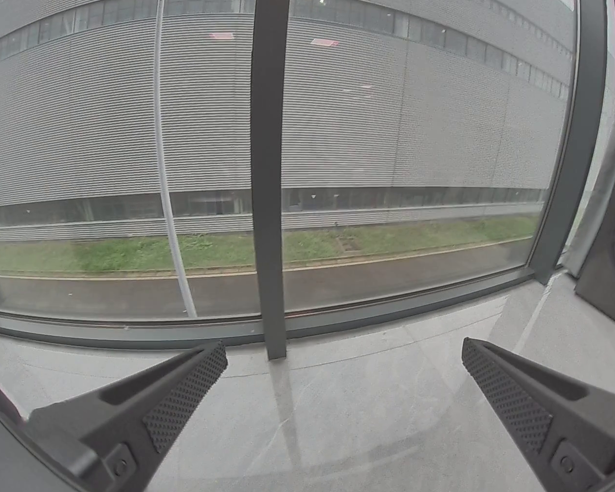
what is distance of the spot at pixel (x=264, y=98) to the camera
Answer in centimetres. 45.3 cm from the camera.
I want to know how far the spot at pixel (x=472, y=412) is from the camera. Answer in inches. 23.3 in or so.
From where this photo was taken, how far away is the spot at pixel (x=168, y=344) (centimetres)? The depth is 77.6 cm.
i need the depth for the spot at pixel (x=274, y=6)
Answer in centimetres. 36.3 cm or so.
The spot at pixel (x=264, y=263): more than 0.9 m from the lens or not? no
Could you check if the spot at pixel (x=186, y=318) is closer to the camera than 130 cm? yes
